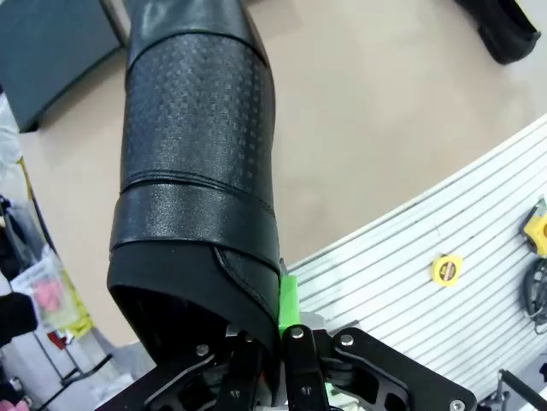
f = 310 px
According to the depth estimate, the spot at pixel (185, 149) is 4 inches from the camera.
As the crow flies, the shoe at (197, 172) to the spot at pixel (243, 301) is 2 inches.
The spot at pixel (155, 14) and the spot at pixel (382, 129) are 14 inches apart.
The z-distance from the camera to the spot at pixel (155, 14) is 5 inches.
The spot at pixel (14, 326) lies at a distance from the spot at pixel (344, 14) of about 65 inches.
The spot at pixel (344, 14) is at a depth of 15 inches.
